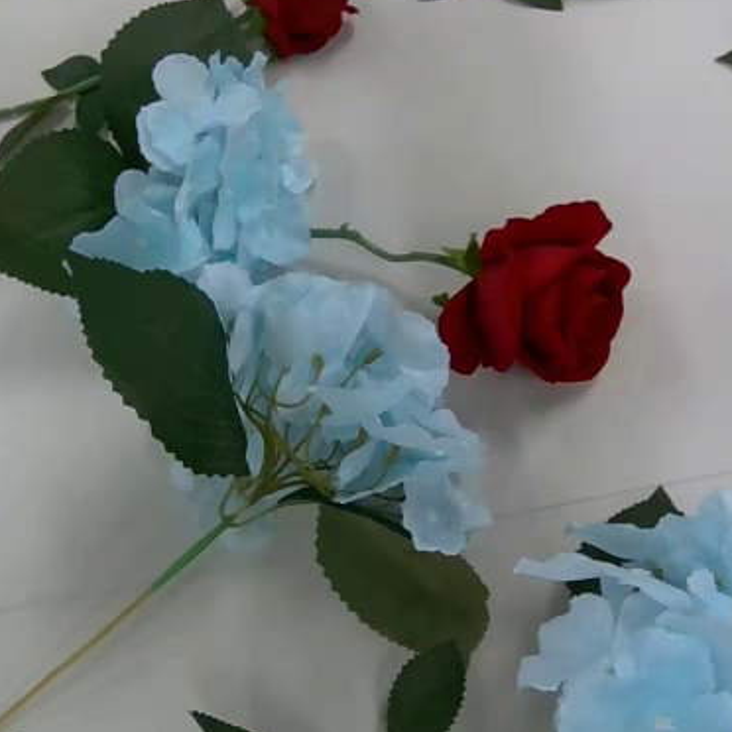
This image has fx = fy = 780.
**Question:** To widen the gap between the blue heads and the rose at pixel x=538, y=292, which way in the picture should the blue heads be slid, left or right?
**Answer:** Left

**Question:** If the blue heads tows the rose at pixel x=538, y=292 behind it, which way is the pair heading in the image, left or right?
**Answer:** Left

